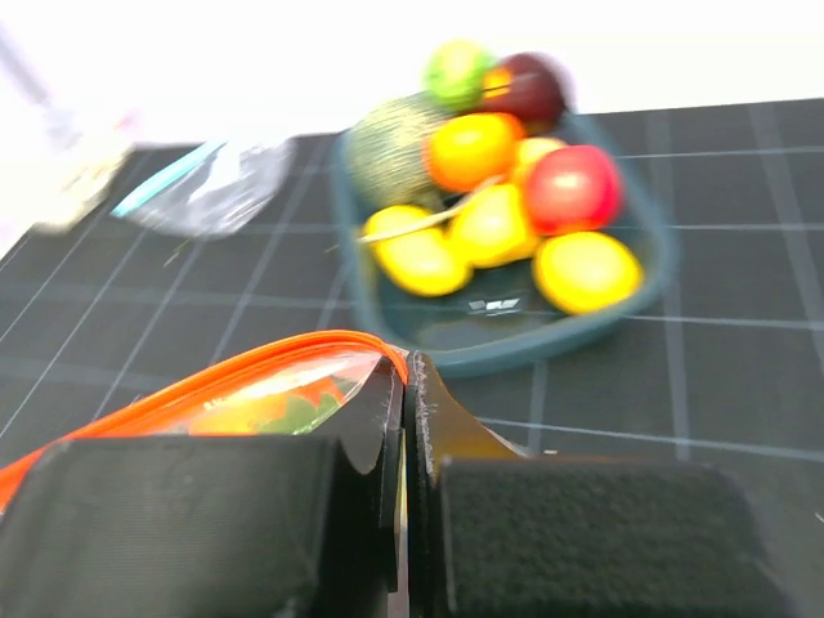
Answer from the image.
Do you know how wide the red fruit at (x=573, y=187) is?
7.8 centimeters
